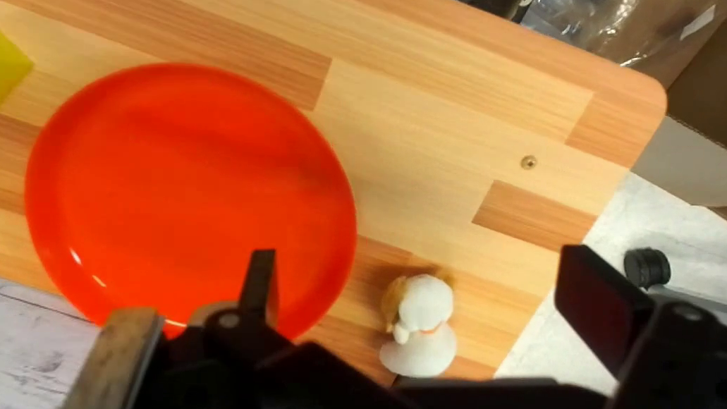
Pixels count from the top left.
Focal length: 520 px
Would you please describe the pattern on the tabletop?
The tabletop has a pattern of light and darker brown wood strips.
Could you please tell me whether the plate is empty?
Yes, it is empty.
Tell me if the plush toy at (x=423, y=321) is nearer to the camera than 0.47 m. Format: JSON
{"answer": true}
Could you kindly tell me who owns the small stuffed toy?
I'm sorry, but I can't tell from the photo who owns it.
